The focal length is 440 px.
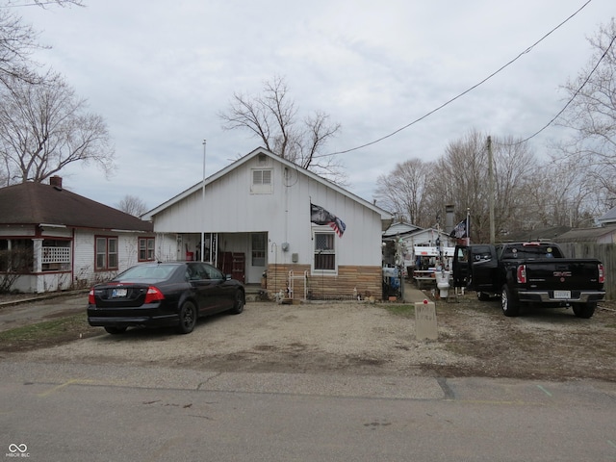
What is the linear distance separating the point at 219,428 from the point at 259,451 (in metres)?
0.66

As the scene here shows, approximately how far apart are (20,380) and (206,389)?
2574mm

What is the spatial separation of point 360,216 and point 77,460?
442 inches

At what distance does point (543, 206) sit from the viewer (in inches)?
1609

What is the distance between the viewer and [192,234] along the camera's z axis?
696 inches

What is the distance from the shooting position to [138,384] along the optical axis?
5.57m

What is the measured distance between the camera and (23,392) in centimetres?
525

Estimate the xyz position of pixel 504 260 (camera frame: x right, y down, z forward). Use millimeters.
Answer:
(5364, 800, 11859)

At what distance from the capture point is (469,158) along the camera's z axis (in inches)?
1549

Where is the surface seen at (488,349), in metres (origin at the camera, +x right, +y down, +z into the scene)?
(3.07, 2.02, 7.39)

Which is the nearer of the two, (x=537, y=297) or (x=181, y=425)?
(x=181, y=425)

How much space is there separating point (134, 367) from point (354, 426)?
3.76 m

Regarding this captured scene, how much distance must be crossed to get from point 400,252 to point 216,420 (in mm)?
18198

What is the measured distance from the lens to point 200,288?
929 cm

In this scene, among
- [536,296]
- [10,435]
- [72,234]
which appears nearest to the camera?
[10,435]

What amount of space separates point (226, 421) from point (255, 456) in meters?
0.87

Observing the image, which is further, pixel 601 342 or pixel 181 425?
pixel 601 342

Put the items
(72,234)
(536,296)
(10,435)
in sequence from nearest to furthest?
(10,435) < (536,296) < (72,234)

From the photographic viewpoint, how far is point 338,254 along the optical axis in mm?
14031

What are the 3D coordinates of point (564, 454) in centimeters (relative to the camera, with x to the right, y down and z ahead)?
(210, 183, 355)

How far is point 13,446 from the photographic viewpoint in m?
3.74

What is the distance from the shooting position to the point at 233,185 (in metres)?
14.7

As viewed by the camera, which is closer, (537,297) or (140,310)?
(140,310)
